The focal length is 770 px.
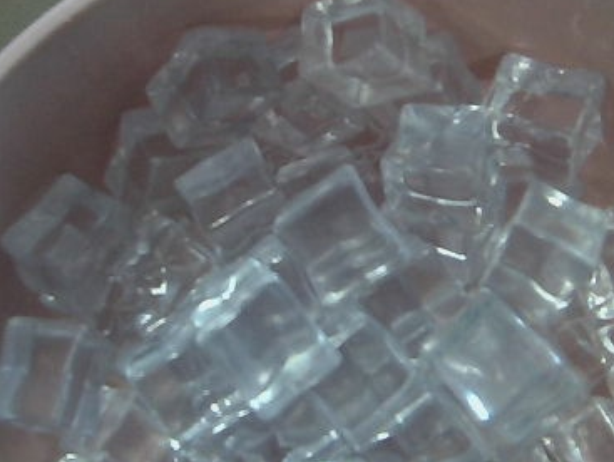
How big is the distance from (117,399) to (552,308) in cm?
11.0

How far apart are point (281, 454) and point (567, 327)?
0.08 metres

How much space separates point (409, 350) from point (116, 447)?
0.248 ft

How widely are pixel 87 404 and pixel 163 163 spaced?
0.204ft

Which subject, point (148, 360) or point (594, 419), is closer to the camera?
point (148, 360)

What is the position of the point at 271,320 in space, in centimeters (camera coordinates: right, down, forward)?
(-0.8, 2.0, 17.7)

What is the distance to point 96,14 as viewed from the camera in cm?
14.1

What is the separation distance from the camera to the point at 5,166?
160 mm

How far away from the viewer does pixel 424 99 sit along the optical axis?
0.615 feet

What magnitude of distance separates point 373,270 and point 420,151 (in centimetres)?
3.1

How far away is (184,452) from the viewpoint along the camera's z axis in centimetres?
19.0

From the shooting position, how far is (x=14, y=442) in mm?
191

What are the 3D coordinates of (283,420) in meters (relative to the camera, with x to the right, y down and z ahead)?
(-0.006, 0.044, 0.185)

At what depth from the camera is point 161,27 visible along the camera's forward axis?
162 mm

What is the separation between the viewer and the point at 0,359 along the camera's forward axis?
7.38 inches

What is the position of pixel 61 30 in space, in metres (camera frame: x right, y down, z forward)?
(-0.045, -0.037, 0.138)

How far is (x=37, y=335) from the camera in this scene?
19.1 centimetres

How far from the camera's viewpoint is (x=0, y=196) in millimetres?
167

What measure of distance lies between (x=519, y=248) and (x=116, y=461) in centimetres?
11.2
